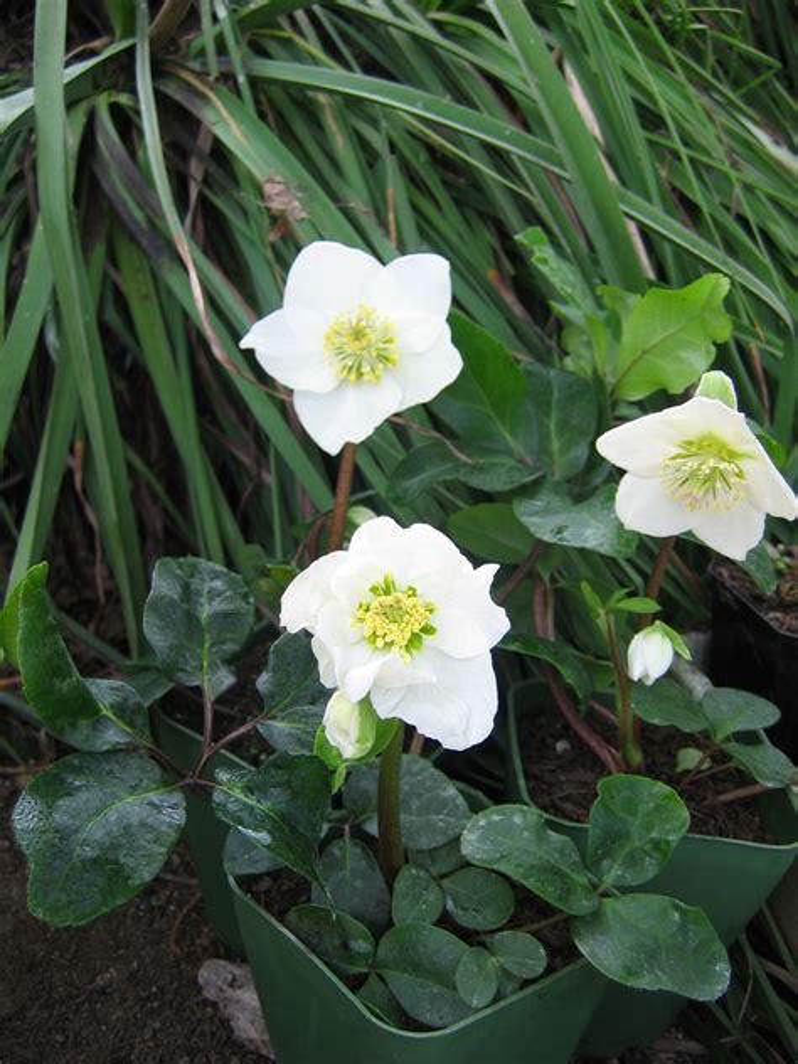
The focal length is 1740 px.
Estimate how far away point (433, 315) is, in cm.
59.7
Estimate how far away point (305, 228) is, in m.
0.756
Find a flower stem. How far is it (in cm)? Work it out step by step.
Location: (391, 808)
Opposite edges: (389, 886), (399, 723)
Size in pixels = sqrt((399 - 389)**2 + (886 - 723)**2) = 163 px
Physical size ~ 5.6 cm
Depth = focal length * physical size / size in pixels = 1740 * 5.6 / 163 = 59.8 cm
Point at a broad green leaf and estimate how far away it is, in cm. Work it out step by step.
Location: (66, 686)
Opposite edges: (19, 585), (118, 748)
Size in pixels = sqrt((118 - 19)**2 + (748 - 585)**2) = 191 px
Physical size ~ 6.1 cm
Depth = focal length * physical size / size in pixels = 1740 * 6.1 / 191 = 55.6 cm
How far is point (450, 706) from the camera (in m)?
0.524
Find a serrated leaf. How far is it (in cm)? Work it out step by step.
Location: (96, 832)
Opposite edges: (31, 911), (154, 761)
Size in pixels = sqrt((154 - 31)**2 + (911 - 761)**2) = 194 px
Physical size ~ 6.1 cm
Depth = focal length * physical size / size in pixels = 1740 * 6.1 / 194 = 54.7 cm
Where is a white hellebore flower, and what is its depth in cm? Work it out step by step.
Location: (404, 628)
Opposite edges: (332, 554), (492, 726)
Size in pixels = sqrt((492 - 332)**2 + (726 - 554)**2) = 235 px
Physical size ~ 7.0 cm
Depth = focal length * physical size / size in pixels = 1740 * 7.0 / 235 = 51.8 cm
